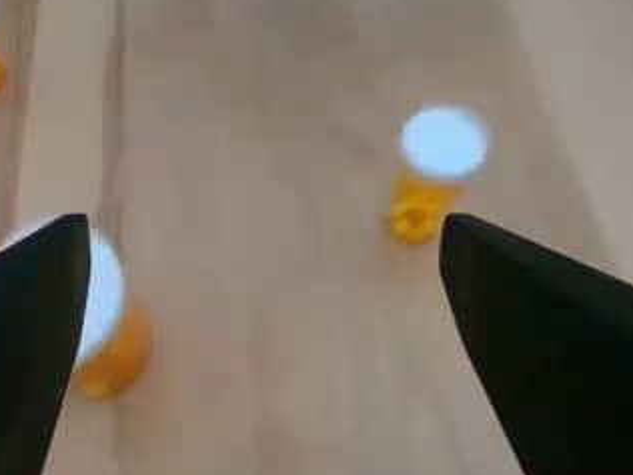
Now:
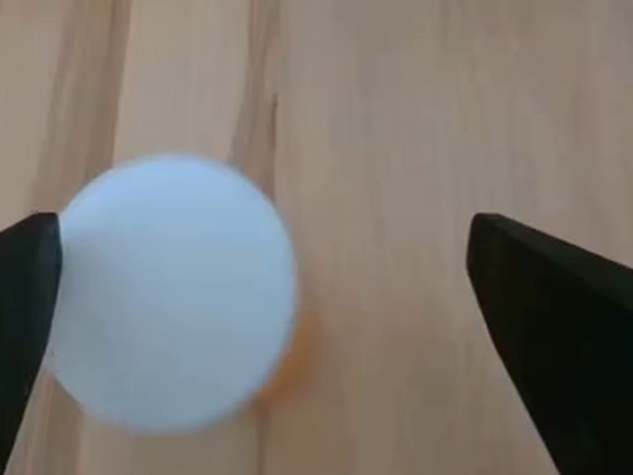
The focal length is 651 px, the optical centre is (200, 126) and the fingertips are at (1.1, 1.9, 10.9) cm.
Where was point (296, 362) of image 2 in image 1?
[138, 366]
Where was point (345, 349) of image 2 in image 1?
[170, 355]
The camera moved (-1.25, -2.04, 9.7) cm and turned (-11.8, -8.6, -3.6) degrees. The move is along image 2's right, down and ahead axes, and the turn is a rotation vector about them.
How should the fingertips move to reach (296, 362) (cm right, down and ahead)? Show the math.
Match in image 1: (138, 366)
Lens distortion: small
Without the rotation = (138, 366) rotated by (11.8, 8.6, 3.6) degrees = (227, 221)
Shift in y = 221 − 362 = -141 px
Pixels from centre = 221 − 126 = 95 px
Depth = (focal length × move down − pixels from centre × move ahead) / shift = (651 × (-2.04) − 95 × 9.7) / (-141) = (-1328.04 − 921.5) / (-141) = -2249.54 / (-141) = 16.0 cm
Right of the camera = (x − centre x) × depth / focal length = (296 − 200) × 16.0 / 651 = 2.4 cm
Down from the camera = (y − centre y) × depth / focal length = (362 − 126) × 16.0 / 651 = 5.8 cm
From the fingertips = (right, down, depth) − fingertips = (2.4, 5.8, 16.0) − (1.1, 1.9, 10.9) = (1.3, 3.9, 5.1) cm
Between the fingers? no
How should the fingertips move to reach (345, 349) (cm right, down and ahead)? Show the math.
Match in image 1: (170, 355)
Lens distortion: small
Without the rotation = (170, 355) rotated by (11.8, 8.6, 3.6) degrees = (258, 214)
Shift in y = 214 − 349 = -135 px
Pixels from centre = 214 − 126 = 88 px
Depth = (focal length × move down − pixels from centre × move ahead) / shift = (651 × (-2.04) − 88 × 9.7) / (-135) = (-1328.04 − 853.6) / (-135) = -2181.64 / (-135) = 16.2 cm
Right of the camera = (x − centre x) × depth / focal length = (345 − 200) × 16.2 / 651 = 3.6 cm
Down from the camera = (y − centre y) × depth / focal length = (349 − 126) × 16.2 / 651 = 5.5 cm
From the fingertips = (right, down, depth) − fingertips = (3.6, 5.5, 16.2) − (1.1, 1.9, 10.9) = (2.5, 3.6, 5.3) cm
Between the fingers? no
